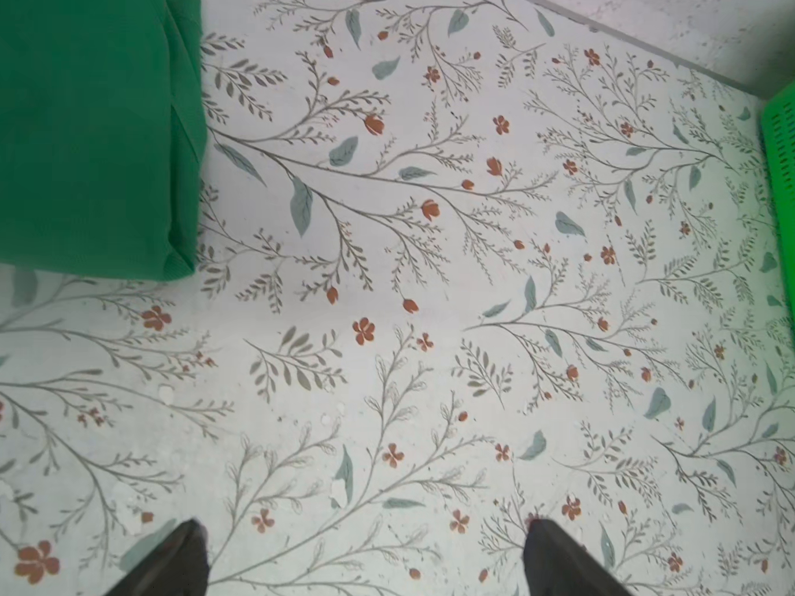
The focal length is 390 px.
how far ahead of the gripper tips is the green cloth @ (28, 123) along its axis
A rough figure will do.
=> 152 mm
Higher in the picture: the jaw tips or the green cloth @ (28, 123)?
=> the green cloth @ (28, 123)
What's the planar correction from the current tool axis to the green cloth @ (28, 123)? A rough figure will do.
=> left 165 mm / up 84 mm
